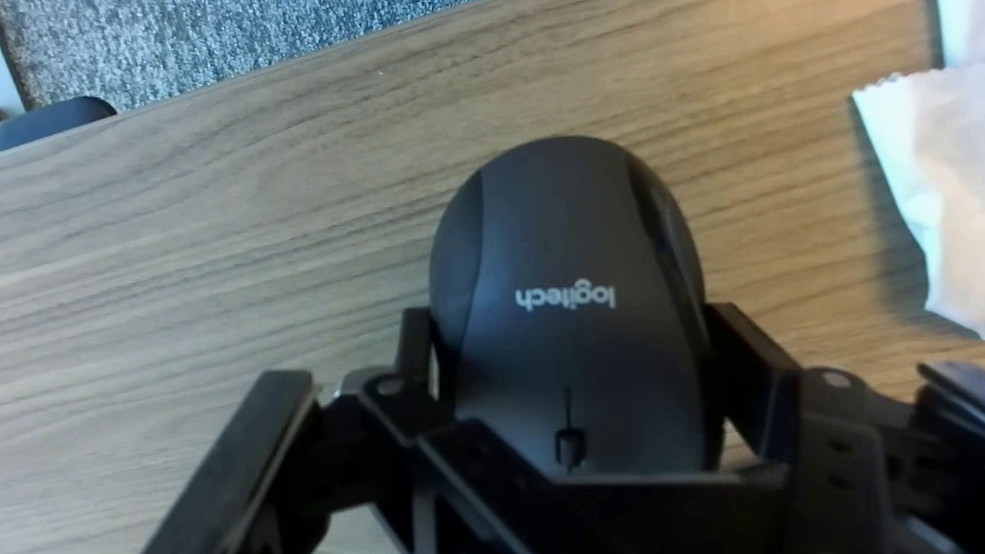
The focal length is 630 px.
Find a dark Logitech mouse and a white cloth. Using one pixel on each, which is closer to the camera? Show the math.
Dark Logitech mouse: pixel (568, 281), depth ~ 12.9 cm
White cloth: pixel (935, 113), depth ~ 19.8 cm
Compare the depths: 12.9 < 19.8
Closer to the camera: dark Logitech mouse
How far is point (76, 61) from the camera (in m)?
1.022
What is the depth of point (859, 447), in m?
0.094
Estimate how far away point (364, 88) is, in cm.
23.8
